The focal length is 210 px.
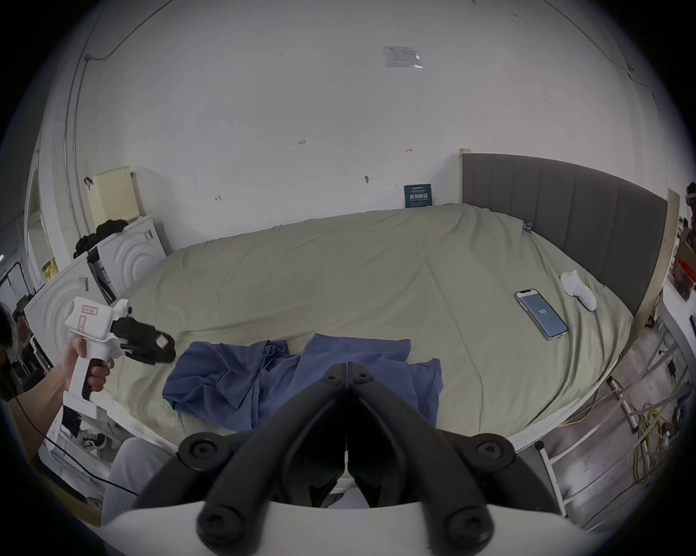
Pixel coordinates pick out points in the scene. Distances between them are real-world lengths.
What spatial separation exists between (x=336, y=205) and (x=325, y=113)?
57.1 cm

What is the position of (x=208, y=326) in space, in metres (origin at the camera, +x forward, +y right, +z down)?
(0.421, -0.336, 0.118)

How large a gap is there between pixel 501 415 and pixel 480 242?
0.54 metres

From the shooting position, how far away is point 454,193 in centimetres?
117.8

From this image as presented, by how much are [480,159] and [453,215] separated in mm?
377

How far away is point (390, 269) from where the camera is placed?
0.54m

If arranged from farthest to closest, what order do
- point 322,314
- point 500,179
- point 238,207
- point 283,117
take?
point 238,207, point 283,117, point 500,179, point 322,314

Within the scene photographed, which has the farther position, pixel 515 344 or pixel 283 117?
pixel 283 117

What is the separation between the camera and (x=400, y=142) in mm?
1038

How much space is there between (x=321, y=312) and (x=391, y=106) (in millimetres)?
1214

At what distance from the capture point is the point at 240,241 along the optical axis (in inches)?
40.21

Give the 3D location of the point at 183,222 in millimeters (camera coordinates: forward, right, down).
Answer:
(1238, -1263, -424)

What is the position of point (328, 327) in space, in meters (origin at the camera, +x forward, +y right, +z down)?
(0.391, -0.037, 0.095)

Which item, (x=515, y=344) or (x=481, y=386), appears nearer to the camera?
(x=481, y=386)

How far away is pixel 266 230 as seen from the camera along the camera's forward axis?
1.11m

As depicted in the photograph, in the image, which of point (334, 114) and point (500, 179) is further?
point (334, 114)

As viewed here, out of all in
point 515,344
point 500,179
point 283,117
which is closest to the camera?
point 515,344

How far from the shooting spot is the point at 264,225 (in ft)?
4.21

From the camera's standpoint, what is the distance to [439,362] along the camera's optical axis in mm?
281

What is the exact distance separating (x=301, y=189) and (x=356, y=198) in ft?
1.12

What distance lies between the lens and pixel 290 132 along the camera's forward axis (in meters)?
1.00

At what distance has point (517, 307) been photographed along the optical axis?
34.4cm

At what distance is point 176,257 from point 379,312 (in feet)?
4.28
